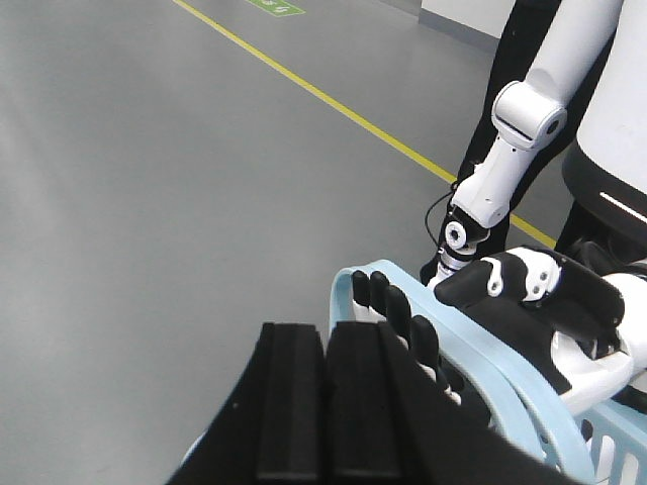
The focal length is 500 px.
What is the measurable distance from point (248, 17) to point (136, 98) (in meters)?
1.456

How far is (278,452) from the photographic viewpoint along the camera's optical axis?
0.080 metres

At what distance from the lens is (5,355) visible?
128.0 centimetres

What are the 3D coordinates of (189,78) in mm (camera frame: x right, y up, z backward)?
(-718, 782, -2683)

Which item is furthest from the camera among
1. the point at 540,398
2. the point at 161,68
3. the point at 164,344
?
the point at 161,68

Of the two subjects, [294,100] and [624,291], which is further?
[294,100]

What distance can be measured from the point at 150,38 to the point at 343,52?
1190 mm

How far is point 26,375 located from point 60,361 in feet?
0.255

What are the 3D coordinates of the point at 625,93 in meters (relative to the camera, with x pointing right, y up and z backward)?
(0.340, 0.149, -0.572)

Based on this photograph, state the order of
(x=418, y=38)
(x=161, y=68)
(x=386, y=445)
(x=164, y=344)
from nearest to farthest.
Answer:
(x=386, y=445), (x=164, y=344), (x=161, y=68), (x=418, y=38)

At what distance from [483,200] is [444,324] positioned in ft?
2.004

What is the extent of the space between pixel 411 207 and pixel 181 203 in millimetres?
872

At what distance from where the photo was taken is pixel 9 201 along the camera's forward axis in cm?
174.4

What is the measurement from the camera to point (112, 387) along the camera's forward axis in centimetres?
123.9

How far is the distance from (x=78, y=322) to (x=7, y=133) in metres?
1.143

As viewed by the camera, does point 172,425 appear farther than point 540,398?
Yes

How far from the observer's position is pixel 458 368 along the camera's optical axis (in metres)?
0.293

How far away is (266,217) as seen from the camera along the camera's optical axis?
1817 mm

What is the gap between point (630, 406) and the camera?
36.8cm

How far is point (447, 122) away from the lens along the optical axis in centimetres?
256.7

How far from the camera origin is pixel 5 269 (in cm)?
150.5

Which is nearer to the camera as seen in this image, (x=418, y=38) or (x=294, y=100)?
(x=294, y=100)

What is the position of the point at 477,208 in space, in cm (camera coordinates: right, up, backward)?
(26.9, 2.8, -88.1)
